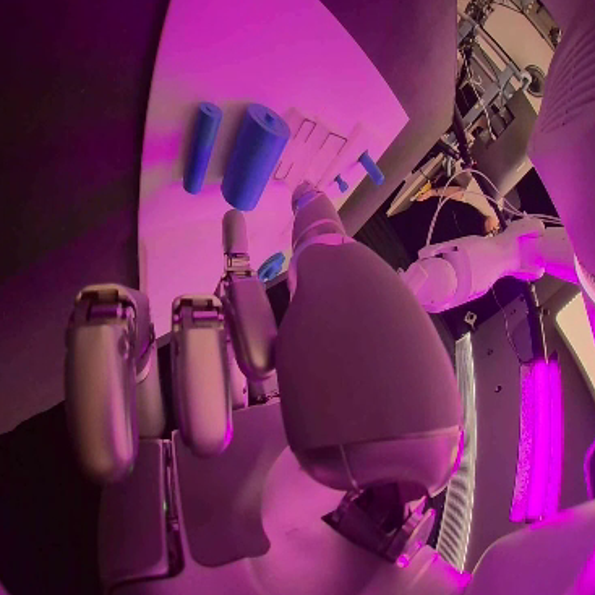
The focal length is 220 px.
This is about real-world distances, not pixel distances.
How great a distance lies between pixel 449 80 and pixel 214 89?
1.475ft

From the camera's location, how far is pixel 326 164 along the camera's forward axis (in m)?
0.215

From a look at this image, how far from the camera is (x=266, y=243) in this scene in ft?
1.063

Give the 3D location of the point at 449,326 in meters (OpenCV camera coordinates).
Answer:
(2.165, 0.367, 2.687)

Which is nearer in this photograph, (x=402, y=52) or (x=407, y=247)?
(x=402, y=52)

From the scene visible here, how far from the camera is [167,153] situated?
107mm

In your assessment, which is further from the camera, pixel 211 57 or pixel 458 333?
pixel 458 333

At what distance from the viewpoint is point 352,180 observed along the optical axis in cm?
34.5

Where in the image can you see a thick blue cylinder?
[253,154]

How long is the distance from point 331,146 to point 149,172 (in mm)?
161

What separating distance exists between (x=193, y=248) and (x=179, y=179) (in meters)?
0.083

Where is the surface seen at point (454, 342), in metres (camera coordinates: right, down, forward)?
(2.275, 0.563, 2.697)

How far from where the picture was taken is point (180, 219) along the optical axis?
0.527ft

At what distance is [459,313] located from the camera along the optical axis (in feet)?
8.381

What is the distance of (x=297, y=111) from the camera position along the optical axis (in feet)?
0.481

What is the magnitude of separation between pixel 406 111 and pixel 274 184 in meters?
0.253

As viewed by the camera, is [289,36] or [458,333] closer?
[289,36]

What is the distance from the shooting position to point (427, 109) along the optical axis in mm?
321
